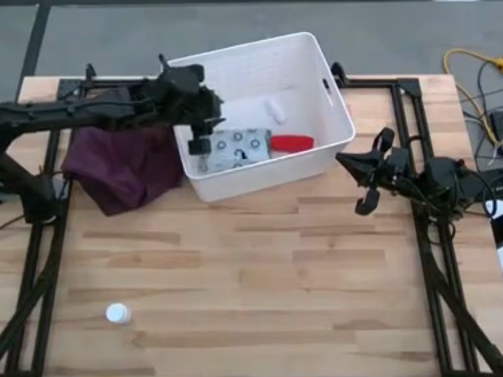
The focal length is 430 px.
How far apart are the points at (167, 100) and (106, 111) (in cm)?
10.6
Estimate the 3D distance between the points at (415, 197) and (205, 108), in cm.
45.1
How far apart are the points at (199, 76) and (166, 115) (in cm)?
11.5
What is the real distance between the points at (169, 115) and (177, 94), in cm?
7.8
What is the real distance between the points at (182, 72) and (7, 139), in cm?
30.8
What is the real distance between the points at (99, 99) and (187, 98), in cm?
17.1
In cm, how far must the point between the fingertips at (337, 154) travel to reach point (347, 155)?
1.9
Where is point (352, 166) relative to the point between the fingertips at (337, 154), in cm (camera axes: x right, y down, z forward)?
2.6, 2.4, -1.4
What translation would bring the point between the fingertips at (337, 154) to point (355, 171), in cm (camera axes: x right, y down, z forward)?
3.5, 3.6, -0.2
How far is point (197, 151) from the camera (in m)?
0.862
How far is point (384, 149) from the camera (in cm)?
89.1
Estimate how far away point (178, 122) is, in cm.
82.3
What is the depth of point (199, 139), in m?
0.854
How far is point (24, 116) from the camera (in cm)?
68.4
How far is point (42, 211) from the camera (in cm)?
92.0
